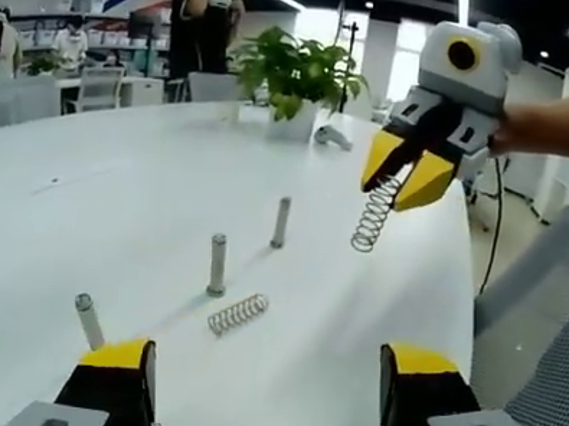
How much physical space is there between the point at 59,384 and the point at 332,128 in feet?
2.999

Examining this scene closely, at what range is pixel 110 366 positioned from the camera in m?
0.081

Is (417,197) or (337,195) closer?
(417,197)

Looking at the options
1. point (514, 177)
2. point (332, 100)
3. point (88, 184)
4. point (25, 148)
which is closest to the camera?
point (88, 184)

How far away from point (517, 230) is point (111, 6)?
6.809 meters

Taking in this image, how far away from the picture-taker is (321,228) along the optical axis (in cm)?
40.8

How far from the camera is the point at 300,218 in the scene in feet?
1.383

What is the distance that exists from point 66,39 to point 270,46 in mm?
3805

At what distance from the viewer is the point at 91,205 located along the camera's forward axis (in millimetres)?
347

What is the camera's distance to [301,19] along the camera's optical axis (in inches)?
195.96

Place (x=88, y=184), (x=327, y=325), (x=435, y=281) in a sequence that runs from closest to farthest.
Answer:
(x=327, y=325), (x=435, y=281), (x=88, y=184)

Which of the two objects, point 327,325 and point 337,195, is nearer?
point 327,325

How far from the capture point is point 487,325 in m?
0.286

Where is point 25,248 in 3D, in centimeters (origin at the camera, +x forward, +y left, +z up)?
(23.8, 27.7, -4.0)

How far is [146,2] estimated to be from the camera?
394.7 cm

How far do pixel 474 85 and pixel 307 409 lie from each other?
26.2 centimetres

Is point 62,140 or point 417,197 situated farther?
point 62,140

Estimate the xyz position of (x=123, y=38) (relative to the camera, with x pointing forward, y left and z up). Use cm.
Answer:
(385.6, 261.2, 284.2)

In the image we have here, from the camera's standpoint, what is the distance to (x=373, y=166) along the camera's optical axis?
0.180m

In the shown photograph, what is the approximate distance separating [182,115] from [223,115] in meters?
0.274

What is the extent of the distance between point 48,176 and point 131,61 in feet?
12.775

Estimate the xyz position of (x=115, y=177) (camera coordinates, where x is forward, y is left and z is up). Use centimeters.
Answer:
(44.0, 27.4, 5.6)

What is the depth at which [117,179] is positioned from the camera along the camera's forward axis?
0.437 meters
